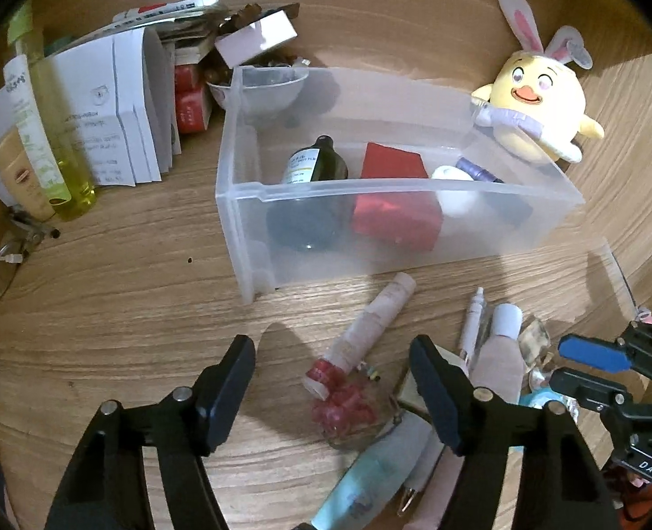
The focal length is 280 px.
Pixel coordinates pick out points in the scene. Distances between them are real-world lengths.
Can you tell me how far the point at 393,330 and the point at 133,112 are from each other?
0.223 metres

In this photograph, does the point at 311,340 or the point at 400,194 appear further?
the point at 311,340

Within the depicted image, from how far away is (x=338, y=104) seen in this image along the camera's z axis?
8.33 inches

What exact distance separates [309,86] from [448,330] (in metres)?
0.210

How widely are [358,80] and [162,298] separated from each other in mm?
221

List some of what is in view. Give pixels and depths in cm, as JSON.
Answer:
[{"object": "pink tube", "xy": [368, 329], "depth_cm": 13.5}, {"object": "dark bottle", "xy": [315, 164], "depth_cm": 14.6}, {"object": "desk", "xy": [132, 302], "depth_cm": 13.4}, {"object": "teal tube", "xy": [368, 485], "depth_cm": 8.7}, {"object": "red box", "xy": [395, 204], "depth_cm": 10.8}]

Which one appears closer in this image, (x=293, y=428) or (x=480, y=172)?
(x=293, y=428)

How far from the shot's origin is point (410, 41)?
0.861 feet

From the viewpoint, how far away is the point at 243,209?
88 millimetres

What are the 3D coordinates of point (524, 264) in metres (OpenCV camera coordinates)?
(0.171, -0.001, 0.192)

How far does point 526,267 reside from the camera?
0.190 metres

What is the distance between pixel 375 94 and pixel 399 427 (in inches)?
9.77

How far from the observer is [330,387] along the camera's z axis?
115mm

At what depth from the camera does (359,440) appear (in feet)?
0.363

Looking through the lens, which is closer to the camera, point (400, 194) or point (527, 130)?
point (400, 194)

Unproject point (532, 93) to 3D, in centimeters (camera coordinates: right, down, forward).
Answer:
(26.9, -22.8, 22.9)

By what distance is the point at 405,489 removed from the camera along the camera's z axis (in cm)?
9.0

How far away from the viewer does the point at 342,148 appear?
24.2 centimetres
